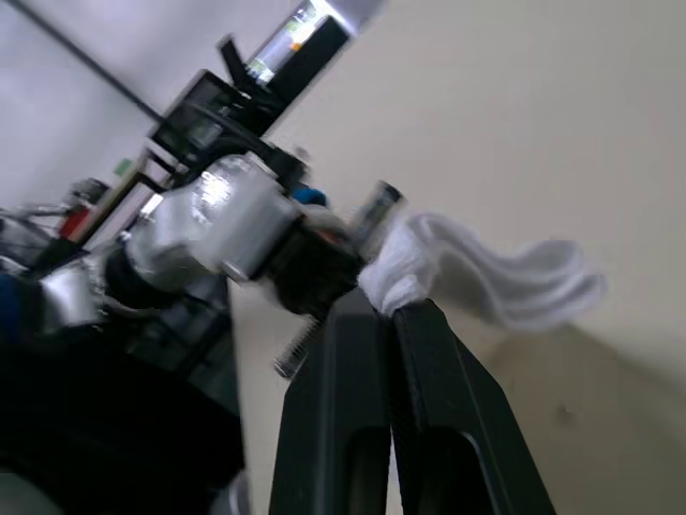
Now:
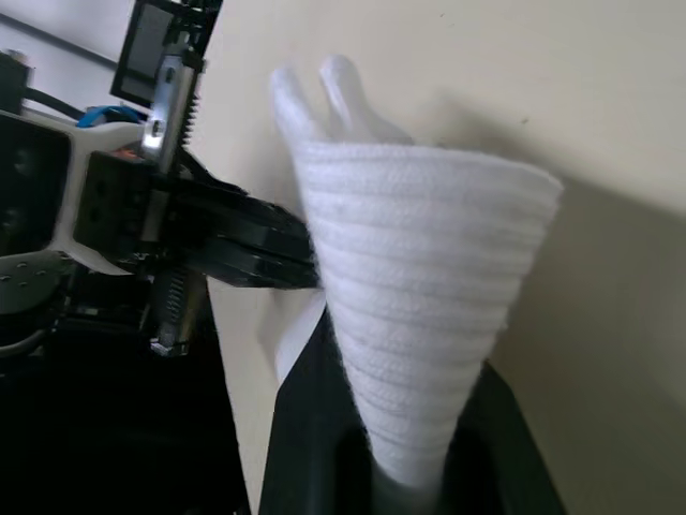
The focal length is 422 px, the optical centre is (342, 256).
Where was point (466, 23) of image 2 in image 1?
[435, 183]
